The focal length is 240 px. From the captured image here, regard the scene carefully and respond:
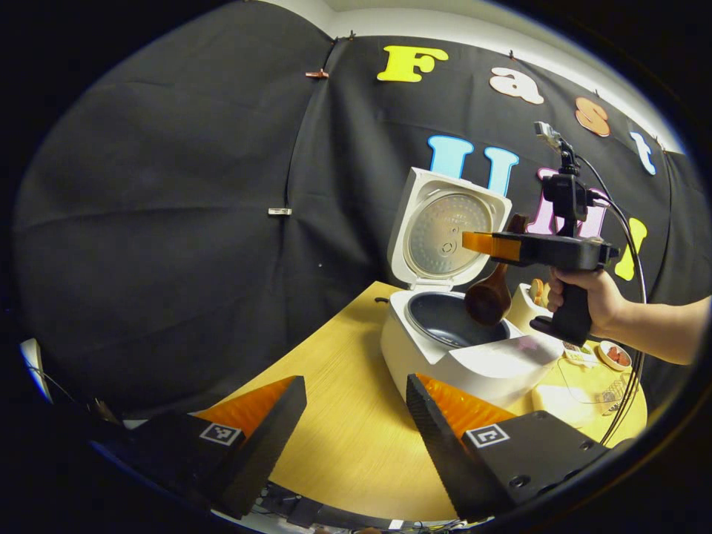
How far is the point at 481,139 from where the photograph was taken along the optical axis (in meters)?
0.629

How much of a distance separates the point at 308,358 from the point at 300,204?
659 millimetres

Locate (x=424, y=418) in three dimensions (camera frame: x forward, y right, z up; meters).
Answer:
(0.095, 0.036, -0.088)

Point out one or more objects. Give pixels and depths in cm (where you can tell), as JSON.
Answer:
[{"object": "open rice cooker", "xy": [464, 348], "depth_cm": 24.1}, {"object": "wooden spoon", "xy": [490, 297]}]

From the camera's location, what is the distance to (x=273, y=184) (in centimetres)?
76.1

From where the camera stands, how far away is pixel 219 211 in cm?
61.4

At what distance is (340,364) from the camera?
1.354 feet

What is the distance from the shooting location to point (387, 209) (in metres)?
0.797

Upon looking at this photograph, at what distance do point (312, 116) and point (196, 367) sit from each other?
1.152 metres

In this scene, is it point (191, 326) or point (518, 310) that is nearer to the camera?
point (518, 310)

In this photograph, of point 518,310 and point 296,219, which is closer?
point 518,310

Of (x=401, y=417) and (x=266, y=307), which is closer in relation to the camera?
(x=401, y=417)

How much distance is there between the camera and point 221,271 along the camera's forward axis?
68.1 cm

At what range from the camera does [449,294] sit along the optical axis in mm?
469

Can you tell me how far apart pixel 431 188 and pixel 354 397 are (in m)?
0.413

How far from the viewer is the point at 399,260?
1.414ft

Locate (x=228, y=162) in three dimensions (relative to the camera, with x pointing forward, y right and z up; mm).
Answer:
(577, -381, 359)

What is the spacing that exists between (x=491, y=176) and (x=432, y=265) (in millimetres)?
504
